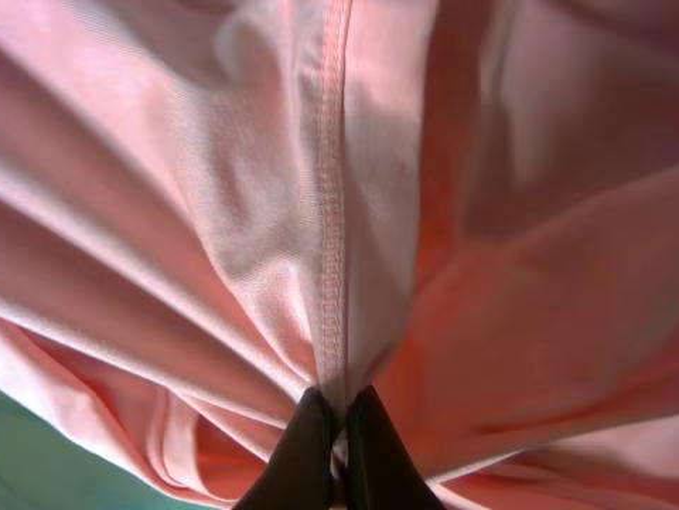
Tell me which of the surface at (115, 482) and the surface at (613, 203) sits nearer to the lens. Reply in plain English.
The surface at (613, 203), I think.

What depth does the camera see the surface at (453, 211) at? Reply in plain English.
Approximately 12.5 cm.

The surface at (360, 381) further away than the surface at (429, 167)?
No.

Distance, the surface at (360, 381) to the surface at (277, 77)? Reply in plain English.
roughly 8.0 cm

